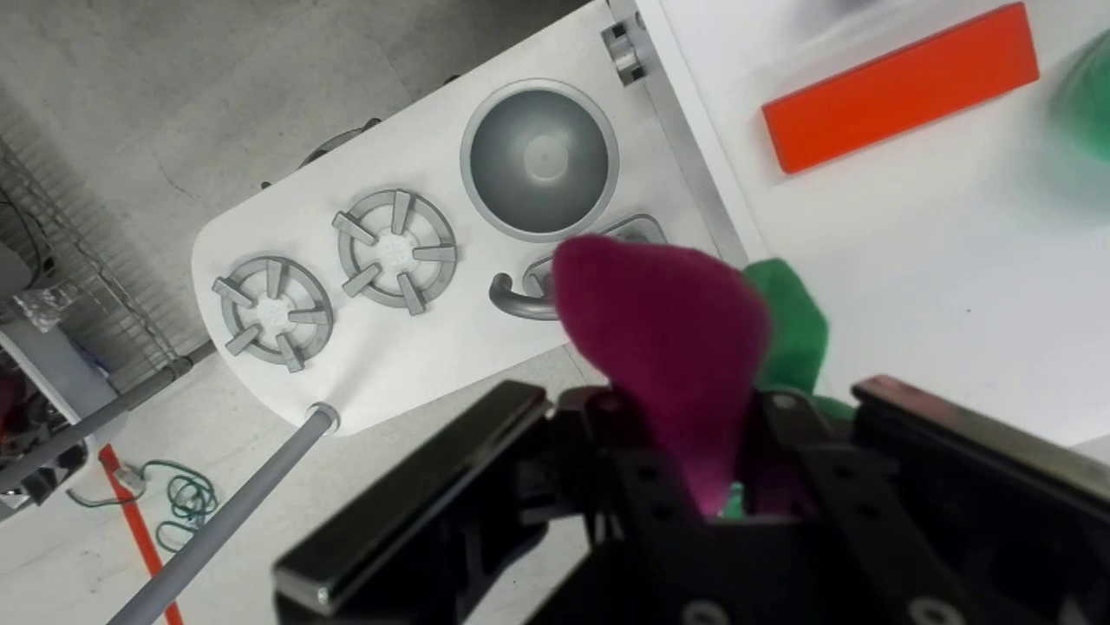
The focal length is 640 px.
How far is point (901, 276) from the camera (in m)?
0.274
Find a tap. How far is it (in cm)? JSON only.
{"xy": [525, 305], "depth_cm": 53.8}
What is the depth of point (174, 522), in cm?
145.4
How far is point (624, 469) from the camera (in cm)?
10.0
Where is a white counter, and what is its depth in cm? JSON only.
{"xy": [441, 351], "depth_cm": 73.5}
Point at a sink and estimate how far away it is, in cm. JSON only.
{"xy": [543, 161], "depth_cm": 68.4}
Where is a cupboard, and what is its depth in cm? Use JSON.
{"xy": [937, 261], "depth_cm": 27.1}
